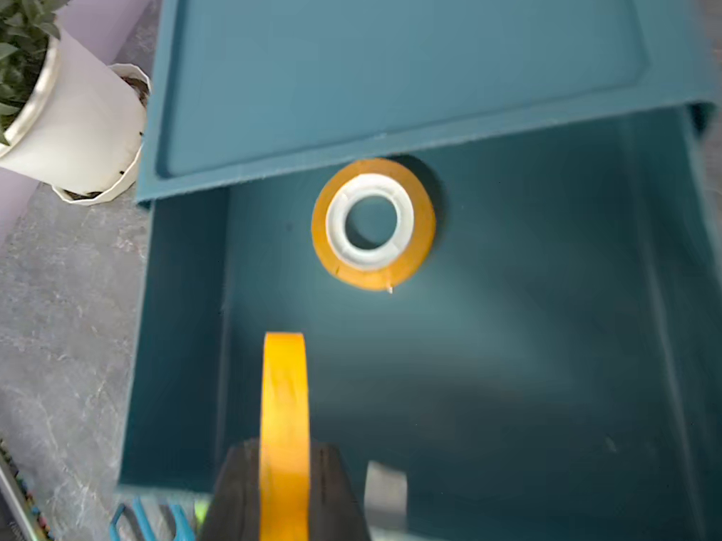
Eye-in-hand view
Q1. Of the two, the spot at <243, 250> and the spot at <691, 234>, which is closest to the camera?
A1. Should be the spot at <691, 234>.

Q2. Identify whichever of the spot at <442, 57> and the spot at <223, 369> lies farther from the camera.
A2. Farther: the spot at <223, 369>

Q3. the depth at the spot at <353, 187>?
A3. It's roughly 20.8 centimetres from the lens.

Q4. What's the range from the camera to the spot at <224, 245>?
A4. The spot at <224, 245> sits about 23.2 centimetres away.

